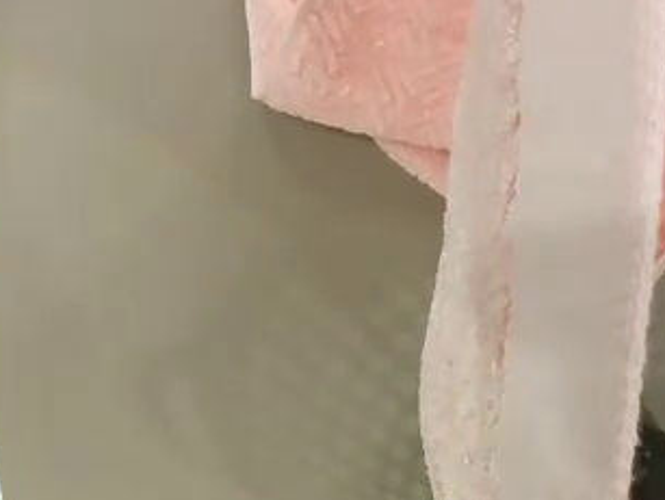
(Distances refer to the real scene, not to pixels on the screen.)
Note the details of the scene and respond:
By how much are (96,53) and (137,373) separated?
215 millimetres

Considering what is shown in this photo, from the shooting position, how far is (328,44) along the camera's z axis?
0.443 meters

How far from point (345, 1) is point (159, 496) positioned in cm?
35.6

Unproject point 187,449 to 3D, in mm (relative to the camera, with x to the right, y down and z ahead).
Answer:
(-103, 137, 527)

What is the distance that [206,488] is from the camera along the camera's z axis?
0.533 meters

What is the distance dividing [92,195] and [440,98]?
0.758 ft

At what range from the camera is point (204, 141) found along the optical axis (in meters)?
0.502

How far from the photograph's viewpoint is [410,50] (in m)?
0.448

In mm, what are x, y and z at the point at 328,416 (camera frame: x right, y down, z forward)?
(-4, 115, 534)

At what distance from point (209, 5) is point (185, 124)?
0.260 feet

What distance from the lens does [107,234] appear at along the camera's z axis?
503mm

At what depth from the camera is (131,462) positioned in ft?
1.723

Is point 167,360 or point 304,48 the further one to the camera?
point 167,360

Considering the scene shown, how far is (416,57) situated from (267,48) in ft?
0.284

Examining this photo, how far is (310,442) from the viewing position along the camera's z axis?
1.757 ft

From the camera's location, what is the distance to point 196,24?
0.491 metres

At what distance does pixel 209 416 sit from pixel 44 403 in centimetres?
11.8

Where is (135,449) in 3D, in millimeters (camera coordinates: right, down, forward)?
(-140, 136, 524)

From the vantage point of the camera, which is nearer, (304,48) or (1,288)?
(304,48)

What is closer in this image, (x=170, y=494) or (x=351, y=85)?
(x=351, y=85)

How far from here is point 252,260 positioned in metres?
0.515
